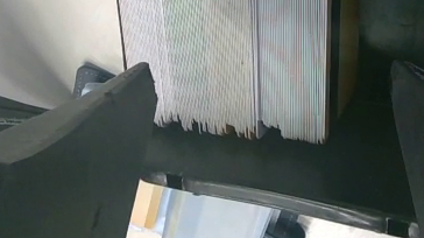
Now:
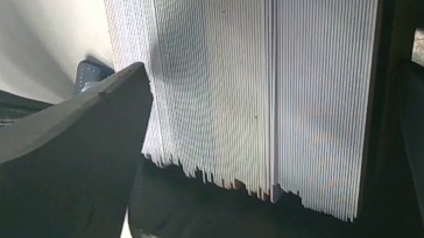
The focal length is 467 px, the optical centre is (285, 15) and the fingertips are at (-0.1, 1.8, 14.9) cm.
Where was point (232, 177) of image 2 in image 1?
[223, 123]
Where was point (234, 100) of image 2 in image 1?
[224, 53]
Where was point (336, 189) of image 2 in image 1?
[307, 117]
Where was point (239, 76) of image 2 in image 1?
[228, 31]
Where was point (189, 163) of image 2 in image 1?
[186, 118]
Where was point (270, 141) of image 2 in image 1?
[254, 84]
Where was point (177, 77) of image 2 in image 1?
[178, 41]
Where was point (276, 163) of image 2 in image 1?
[259, 103]
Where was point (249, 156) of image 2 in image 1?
[237, 101]
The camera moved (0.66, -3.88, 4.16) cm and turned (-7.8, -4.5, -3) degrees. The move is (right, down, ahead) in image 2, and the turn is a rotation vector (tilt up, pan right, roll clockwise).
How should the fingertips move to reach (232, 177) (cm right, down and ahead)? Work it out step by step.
In image 1: (223, 123)
Lens distortion: small
With the camera's turn undone = (223, 123) rotated by (7.8, 4.5, 3) degrees = (257, 55)
Shift in y = 55 - 177 = -122 px
Pixels from centre = 55 - 15 = 40 px
Depth = (focal length * move down - pixels from centre * move ahead) / shift = (467 * (-3.88) - 40 * 4.16) / (-122) = (-1811.96 - 166.4) / (-122) = -1978.36 / (-122) = 16.2 cm
Right of the camera = (x - centre x) * depth / focal length = (232 - 285) * 16.2 / 467 = -1.8 cm
Down from the camera = (y - centre y) * depth / focal length = (177 - 15) * 16.2 / 467 = 5.6 cm
Offset = (right, down, depth) - fingertips = (-1.8, 5.6, 16.2) - (-0.1, 1.8, 14.9) = (-1.7, 3.8, 1.3) cm
Between the fingers? no
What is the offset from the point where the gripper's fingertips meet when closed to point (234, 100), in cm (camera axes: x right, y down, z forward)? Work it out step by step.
In image 1: (224, 53)
Lens distortion: small
With the camera's turn undone = (224, 53) rotated by (7.8, 4.5, 3) degrees = (261, -13)
Shift in y = -13 - 100 = -113 px
Pixels from centre = -13 - 15 = -28 px
Depth = (focal length * move down - pixels from centre * move ahead) / shift = (467 * (-3.88) - (-28) * 4.16) / (-113) = (-1811.96 - (-116.48)) / (-113) = -1695.48 / (-113) = 15.0 cm
Right of the camera = (x - centre x) * depth / focal length = (234 - 285) * 15.0 / 467 = -1.6 cm
Down from the camera = (y - centre y) * depth / focal length = (100 - 15) * 15.0 / 467 = 2.7 cm
Offset = (right, down, depth) - fingertips = (-1.6, 2.7, 15.0) - (-0.1, 1.8, 14.9) = (-1.5, 0.9, 0.1) cm
Between the fingers? yes
